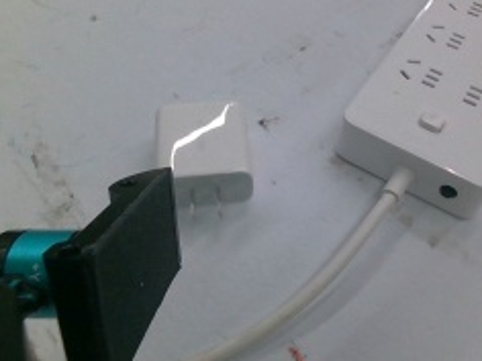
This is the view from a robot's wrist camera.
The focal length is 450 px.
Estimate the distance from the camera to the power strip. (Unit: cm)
24.1 cm

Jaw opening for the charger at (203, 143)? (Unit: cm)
4.3 cm

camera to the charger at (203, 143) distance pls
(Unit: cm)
22.0 cm

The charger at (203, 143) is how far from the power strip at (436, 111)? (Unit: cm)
12.6 cm

